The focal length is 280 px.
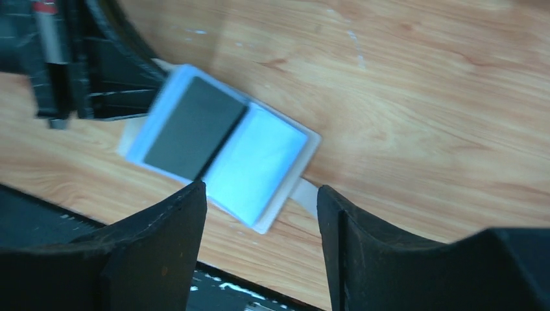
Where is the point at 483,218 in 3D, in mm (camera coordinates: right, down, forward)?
(178, 54, 231)

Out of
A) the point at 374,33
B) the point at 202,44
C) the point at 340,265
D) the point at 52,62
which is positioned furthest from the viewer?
the point at 202,44

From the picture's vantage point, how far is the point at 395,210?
24.2 centimetres

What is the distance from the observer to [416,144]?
0.23 m

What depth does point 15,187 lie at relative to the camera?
0.986 ft

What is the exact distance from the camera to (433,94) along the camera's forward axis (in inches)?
8.92

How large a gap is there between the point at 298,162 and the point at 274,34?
0.373ft

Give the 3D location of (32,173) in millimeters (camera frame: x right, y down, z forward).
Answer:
(-257, 21, 295)

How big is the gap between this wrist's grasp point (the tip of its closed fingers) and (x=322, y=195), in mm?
35

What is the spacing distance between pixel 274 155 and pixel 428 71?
144 millimetres

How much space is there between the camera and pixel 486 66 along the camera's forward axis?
0.717 feet

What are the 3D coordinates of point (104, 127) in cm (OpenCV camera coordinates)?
(-16.8, -2.6, 27.6)

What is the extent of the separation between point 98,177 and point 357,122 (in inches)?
10.25

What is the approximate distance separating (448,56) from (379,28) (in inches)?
2.33

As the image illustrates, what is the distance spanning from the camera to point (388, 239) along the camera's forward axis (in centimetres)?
7.4

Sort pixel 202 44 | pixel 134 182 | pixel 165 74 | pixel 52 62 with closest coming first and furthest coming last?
pixel 52 62
pixel 165 74
pixel 202 44
pixel 134 182

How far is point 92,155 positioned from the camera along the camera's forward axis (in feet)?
0.92

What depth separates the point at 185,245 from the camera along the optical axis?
0.368 ft

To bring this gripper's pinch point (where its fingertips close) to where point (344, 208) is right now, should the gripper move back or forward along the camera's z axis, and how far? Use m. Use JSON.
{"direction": "back", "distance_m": 0.047}

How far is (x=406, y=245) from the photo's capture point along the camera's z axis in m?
0.07

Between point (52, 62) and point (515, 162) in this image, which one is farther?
point (515, 162)

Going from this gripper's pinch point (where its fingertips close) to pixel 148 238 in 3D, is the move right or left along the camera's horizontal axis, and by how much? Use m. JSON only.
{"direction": "left", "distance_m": 0.030}

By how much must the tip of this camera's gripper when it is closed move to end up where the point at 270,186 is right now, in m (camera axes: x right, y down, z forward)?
(0.004, 0.011, 0.096)

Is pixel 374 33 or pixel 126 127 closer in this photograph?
pixel 374 33

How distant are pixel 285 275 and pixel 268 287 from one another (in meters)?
0.02

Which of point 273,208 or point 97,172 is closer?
point 273,208

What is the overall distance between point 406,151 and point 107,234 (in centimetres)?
22.6
